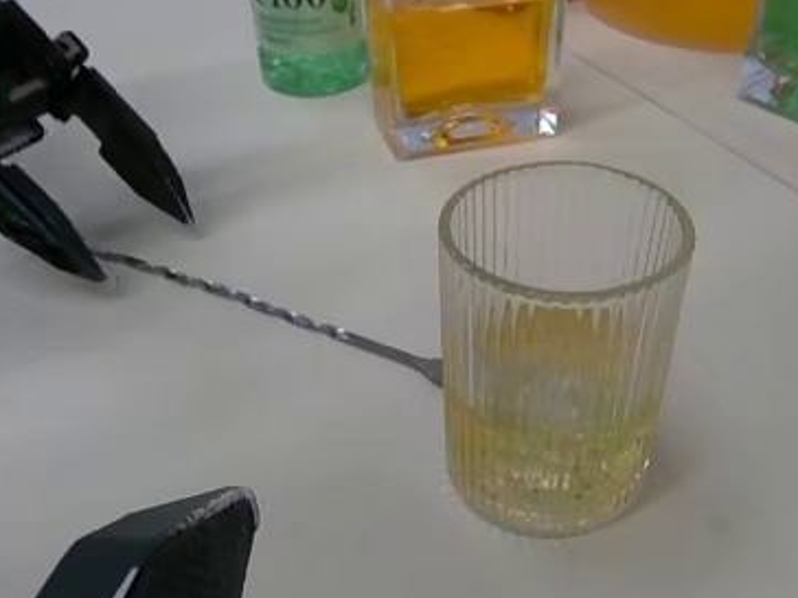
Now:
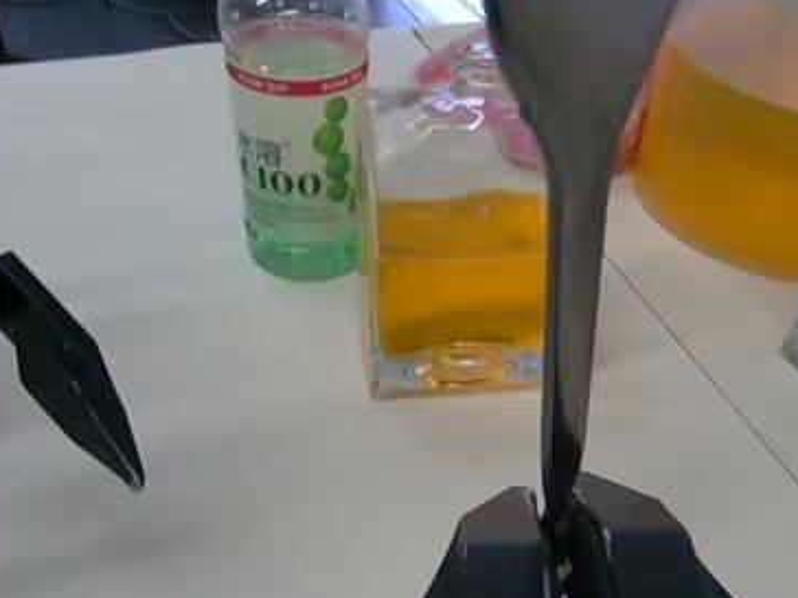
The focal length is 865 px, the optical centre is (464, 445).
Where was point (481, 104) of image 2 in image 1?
out of view
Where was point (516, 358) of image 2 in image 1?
[513, 118]
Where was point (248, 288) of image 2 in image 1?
[272, 105]
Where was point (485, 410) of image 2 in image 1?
[495, 158]
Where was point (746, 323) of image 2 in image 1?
[701, 83]
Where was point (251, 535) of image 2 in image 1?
[323, 250]
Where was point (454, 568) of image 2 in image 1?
on the gripper
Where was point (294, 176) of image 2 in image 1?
out of view
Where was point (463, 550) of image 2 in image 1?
on the gripper
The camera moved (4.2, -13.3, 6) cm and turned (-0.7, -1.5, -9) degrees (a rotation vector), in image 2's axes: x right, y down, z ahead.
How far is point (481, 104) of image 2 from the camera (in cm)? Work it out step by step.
In image 1: out of view, so can't triangulate
Depth: about 32.7 cm
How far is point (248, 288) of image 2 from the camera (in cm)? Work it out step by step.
In image 1: (272, 105)
Lens distortion: small
With the camera's turn undone = (272, 105) rotated by (0.7, 1.5, 9) degrees = (351, 70)
Shift in y = 70 - 288 = -218 px
Pixels from centre = 70 - 445 = -375 px
Depth = (focal length * move down - pixels from centre * move ahead) / shift = (865 * (-13.3) - (-375) * 6) / (-218) = (-11504.5 - (-2250)) / (-218) = -9254.5 / (-218) = 42.5 cm
